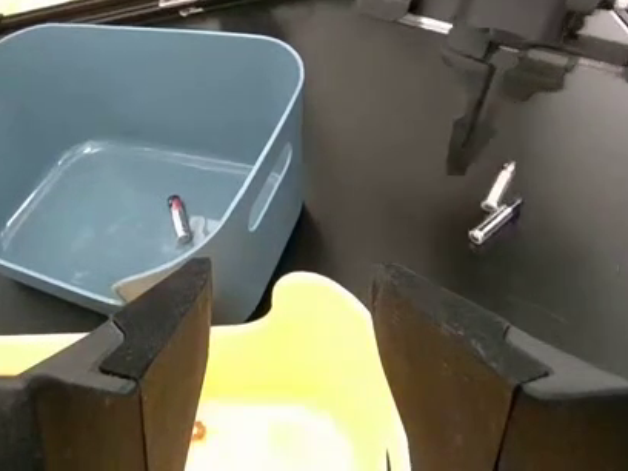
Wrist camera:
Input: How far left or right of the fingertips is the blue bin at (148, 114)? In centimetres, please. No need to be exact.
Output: left: 10 centimetres
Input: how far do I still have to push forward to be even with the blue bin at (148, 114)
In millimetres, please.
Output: about 327 millimetres
